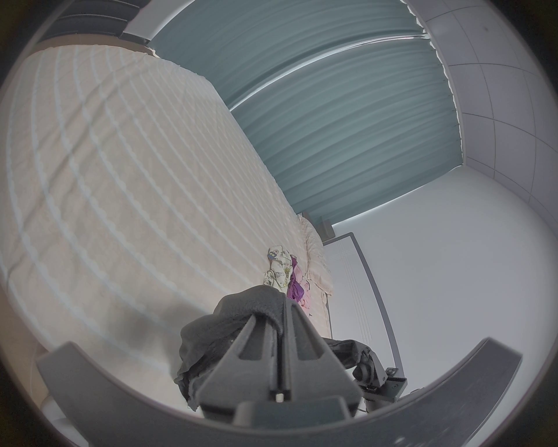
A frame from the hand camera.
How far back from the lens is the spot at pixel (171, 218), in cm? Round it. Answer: About 33 centimetres
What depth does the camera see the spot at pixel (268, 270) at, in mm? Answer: About 623 millimetres
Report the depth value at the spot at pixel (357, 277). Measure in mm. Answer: About 1189 millimetres
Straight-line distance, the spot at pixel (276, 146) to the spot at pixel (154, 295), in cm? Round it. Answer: About 157 centimetres
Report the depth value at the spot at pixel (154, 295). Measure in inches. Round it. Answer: About 9 inches
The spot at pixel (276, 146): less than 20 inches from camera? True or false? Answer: False
